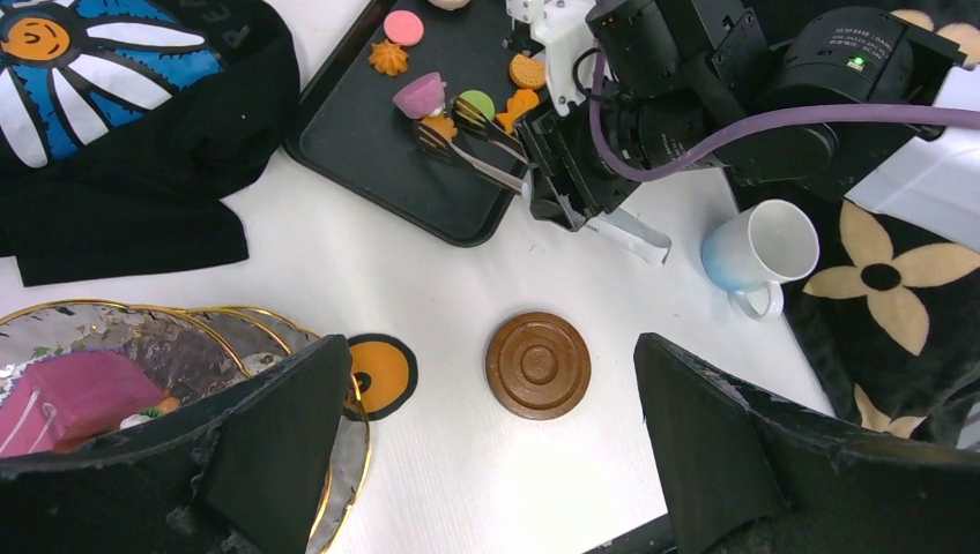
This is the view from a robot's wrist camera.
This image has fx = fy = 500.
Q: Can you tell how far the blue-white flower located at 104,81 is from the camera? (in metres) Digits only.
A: 0.410
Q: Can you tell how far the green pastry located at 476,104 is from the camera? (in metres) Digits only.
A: 0.565
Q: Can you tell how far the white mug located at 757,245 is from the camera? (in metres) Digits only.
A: 0.553
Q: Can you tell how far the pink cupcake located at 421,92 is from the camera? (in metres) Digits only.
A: 0.508
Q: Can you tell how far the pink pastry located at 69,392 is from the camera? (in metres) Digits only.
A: 0.194
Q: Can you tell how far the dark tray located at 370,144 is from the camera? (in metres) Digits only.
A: 0.531
